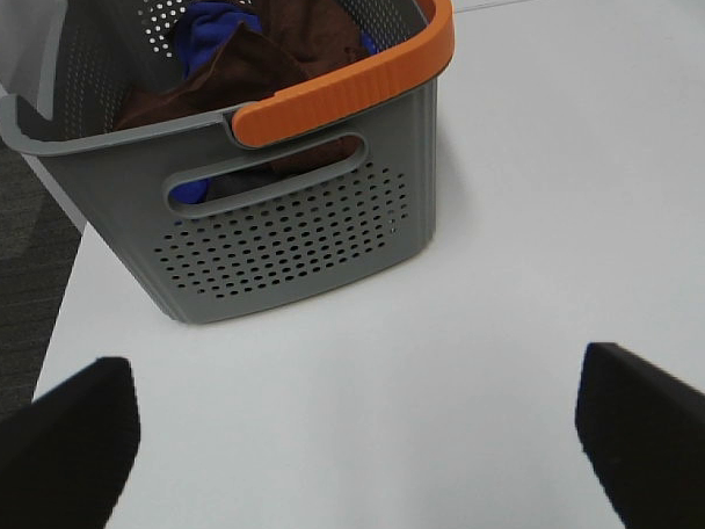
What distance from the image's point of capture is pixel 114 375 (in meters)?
0.11

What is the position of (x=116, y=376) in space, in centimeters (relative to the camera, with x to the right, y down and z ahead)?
(-4.5, 2.1, 11.1)

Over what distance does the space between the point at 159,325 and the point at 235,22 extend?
0.33 metres

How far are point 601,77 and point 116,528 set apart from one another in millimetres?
564

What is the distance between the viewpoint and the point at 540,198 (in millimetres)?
480

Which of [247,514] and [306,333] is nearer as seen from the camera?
[247,514]

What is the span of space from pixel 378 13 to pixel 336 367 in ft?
0.98

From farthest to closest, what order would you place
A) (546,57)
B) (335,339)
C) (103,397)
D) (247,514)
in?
(546,57) → (335,339) → (247,514) → (103,397)

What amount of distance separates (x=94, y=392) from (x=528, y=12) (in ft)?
2.27

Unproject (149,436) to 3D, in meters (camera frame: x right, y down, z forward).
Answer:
(-0.138, 0.117, 0.397)

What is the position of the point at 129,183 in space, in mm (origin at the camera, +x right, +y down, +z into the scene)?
(-123, -45, 317)

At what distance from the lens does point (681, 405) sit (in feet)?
0.30

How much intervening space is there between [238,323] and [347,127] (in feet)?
0.64

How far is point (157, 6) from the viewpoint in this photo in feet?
1.92

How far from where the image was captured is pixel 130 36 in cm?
58.9

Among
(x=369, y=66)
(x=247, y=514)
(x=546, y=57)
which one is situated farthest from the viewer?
(x=546, y=57)

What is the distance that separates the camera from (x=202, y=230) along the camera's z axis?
1.180 feet

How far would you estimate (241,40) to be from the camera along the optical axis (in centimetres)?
46.0

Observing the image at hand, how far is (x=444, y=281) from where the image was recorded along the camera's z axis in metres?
0.44

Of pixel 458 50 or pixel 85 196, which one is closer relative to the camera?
pixel 85 196

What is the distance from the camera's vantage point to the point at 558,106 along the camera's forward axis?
55.1 cm

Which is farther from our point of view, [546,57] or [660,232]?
[546,57]

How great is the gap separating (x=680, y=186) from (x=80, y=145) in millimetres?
440
